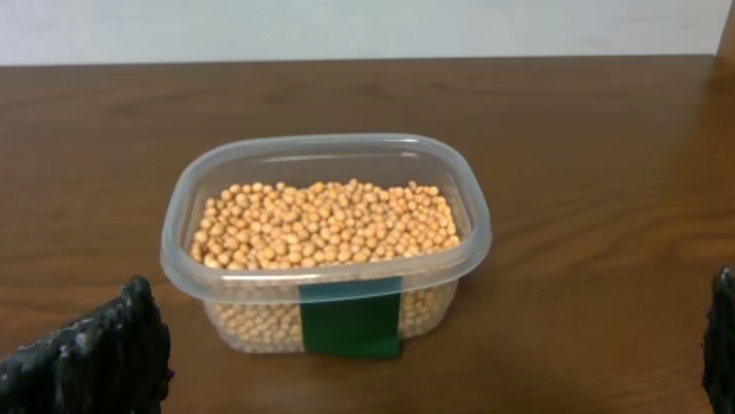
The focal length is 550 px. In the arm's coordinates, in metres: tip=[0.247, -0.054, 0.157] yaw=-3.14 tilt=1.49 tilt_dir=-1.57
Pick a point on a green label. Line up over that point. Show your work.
Green label: pixel (350, 327)
Going straight down, the gripper lands: below the image
Error right in the image ~ -0.032 m
Error up in the image ~ 0.120 m
Image right, in the arm's axes = (cos(yaw), sin(yaw)) = (cos(-3.14), sin(-3.14)) = (-1.000, -0.002)
Image up, in the arm's axes = (-sin(yaw), cos(yaw)) = (0.002, -1.000)
Move = error right * image right + error up * image up = -0.032 * (-1.000, -0.002) + 0.120 * (0.002, -1.000) = (0.032, -0.120) m
Goal = tip + move = (0.247, -0.054) + (0.032, -0.120) = (0.279, -0.174) m
Distance to move = sqrt(0.032**2 + (-0.120)**2) = 0.124 m
Lined up before moving (within 0.02 m)? 0.124 >= 0.02, so no
